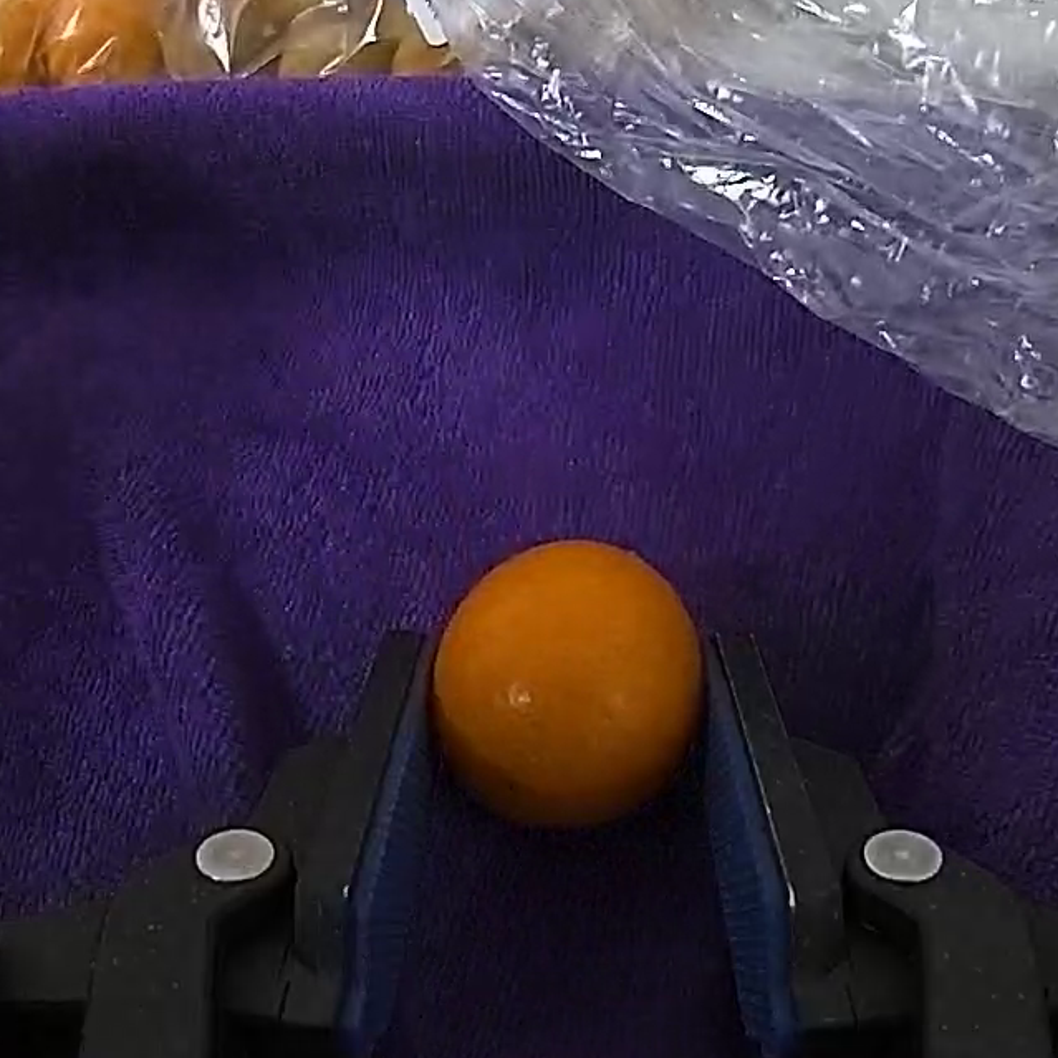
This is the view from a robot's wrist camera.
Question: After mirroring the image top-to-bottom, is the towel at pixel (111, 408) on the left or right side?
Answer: Left.

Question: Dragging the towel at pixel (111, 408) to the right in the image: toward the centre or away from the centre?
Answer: Toward the centre.

